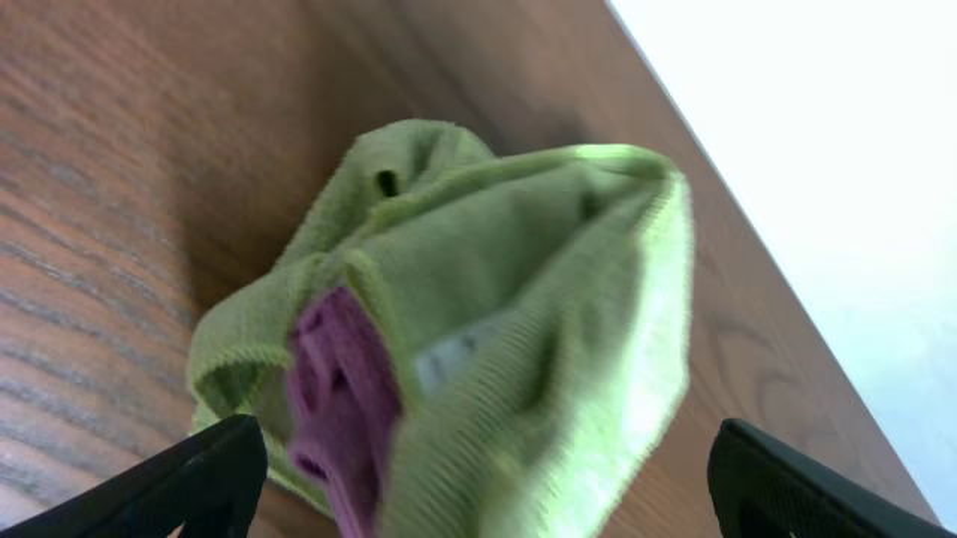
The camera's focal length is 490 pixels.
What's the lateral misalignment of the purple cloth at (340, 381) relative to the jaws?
left by 4.0 cm
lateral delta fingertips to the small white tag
left by 1.1 cm
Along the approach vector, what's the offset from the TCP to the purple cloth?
4.0 cm
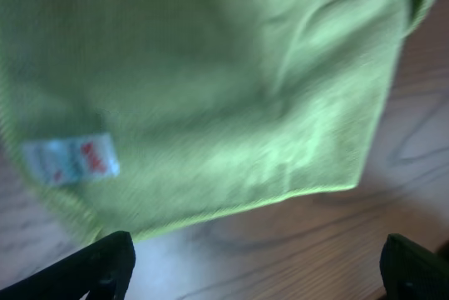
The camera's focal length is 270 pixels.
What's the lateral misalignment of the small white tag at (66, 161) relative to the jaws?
left by 9.4 cm
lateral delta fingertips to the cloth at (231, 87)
left by 1.4 cm
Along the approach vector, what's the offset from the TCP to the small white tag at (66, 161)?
4.8 cm
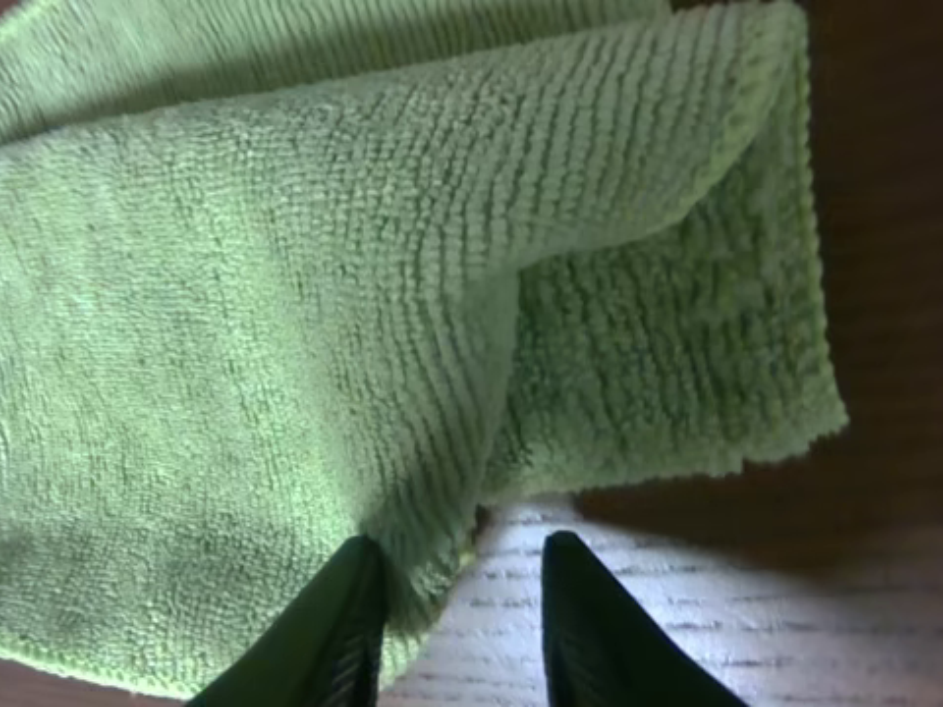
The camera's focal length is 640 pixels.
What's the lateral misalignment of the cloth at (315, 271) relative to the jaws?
left by 2.0 cm
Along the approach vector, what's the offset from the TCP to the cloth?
1.7 cm
